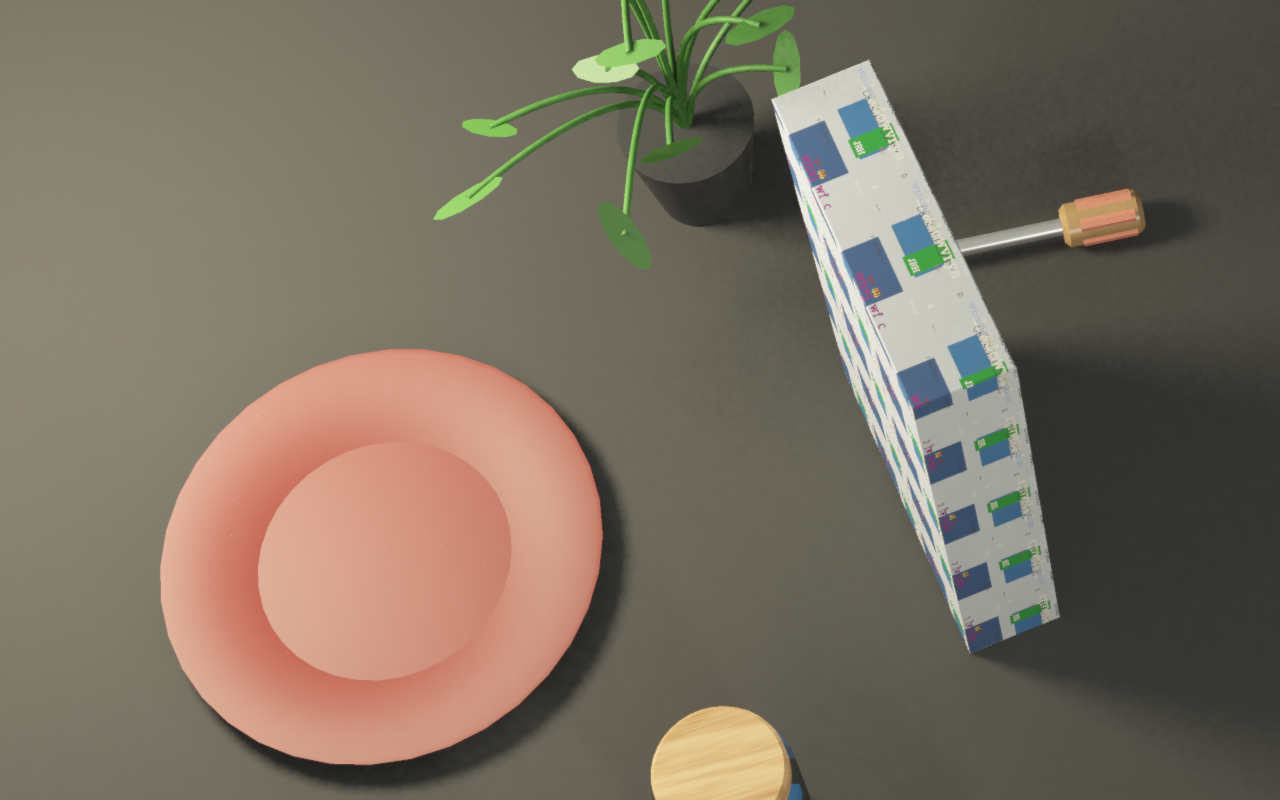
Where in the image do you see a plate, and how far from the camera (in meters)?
(381, 556), 1.981 meters

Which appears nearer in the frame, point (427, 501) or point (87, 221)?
point (427, 501)

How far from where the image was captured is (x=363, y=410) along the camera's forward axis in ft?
6.624

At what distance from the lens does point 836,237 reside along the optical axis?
1.678 m

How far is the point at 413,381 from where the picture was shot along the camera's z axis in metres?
2.019

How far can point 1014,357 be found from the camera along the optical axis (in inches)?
77.63

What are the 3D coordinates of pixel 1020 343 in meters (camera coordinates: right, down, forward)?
(0.217, -0.032, 1.975)

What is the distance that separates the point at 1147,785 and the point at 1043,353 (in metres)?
0.266

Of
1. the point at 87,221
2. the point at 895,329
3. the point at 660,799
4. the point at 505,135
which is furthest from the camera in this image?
the point at 87,221

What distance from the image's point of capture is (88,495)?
2.037 m

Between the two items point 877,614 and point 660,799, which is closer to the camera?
point 660,799

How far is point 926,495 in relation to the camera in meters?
1.754

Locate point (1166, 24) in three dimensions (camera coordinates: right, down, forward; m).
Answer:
(0.312, -0.222, 2.053)

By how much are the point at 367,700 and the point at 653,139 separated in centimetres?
36.0

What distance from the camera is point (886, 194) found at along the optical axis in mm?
1684

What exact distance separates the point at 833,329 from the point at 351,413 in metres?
0.292

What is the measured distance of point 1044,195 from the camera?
6.612 feet

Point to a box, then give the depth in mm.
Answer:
(921,354), 1642 mm

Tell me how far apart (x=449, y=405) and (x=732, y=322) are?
0.562ft
